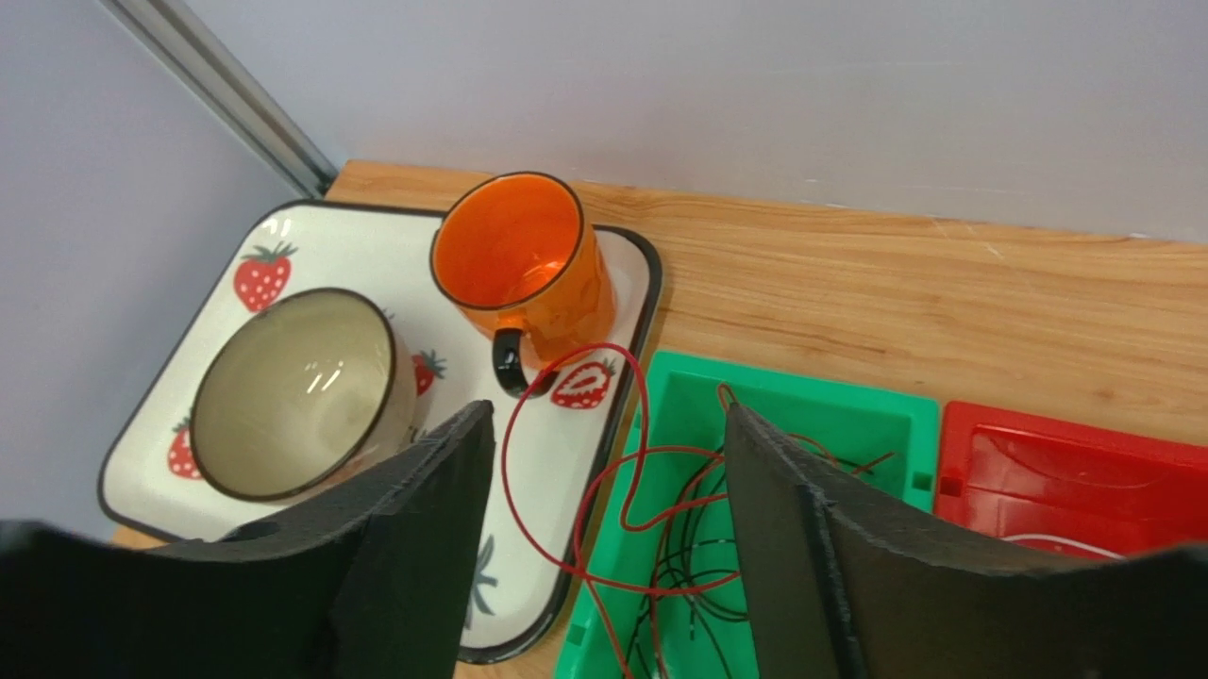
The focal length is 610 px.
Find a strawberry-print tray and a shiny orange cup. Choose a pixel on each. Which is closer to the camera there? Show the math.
Strawberry-print tray: at (321, 243), depth: about 48.0 cm
Shiny orange cup: at (517, 260), depth: about 38.9 cm
Comparison: 38.9 < 48.0
Answer: shiny orange cup
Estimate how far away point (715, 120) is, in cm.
35.3
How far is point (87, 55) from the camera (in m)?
0.40
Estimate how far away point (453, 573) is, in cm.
11.1
